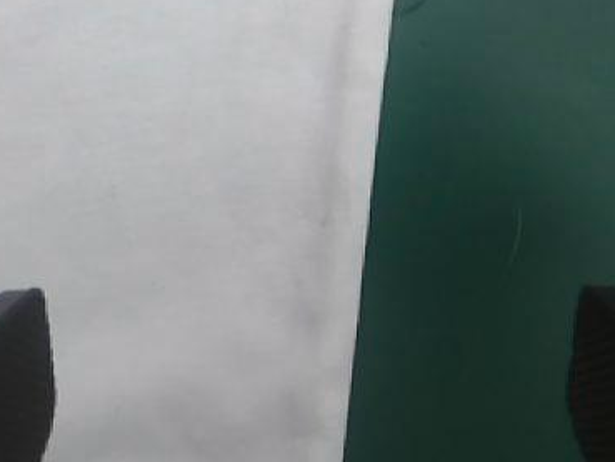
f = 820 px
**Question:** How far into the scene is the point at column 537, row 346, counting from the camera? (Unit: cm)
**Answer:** Maybe 22.1 cm.

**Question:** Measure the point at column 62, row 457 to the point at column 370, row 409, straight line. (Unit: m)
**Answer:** Straight line: 0.089 m.

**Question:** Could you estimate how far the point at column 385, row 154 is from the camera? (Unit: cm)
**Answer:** Looks like 21.9 cm.

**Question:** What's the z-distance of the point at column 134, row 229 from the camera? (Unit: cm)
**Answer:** Estimated at 23.1 cm.

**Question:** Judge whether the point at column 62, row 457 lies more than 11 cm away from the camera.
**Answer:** yes

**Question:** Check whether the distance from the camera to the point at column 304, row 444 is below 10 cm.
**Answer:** no

